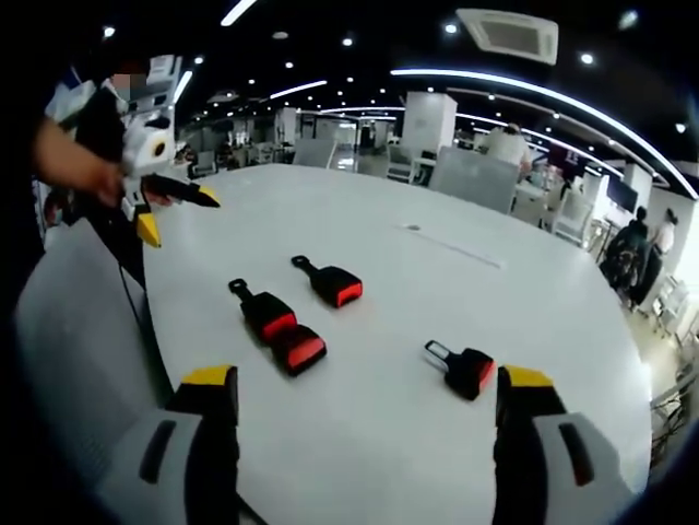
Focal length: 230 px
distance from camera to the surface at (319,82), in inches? 170.9
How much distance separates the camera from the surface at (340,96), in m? 5.375
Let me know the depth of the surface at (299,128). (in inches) 216.8
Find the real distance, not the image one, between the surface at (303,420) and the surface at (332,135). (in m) 6.730
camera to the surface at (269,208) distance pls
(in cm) 67.2
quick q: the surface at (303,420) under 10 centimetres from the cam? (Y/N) N
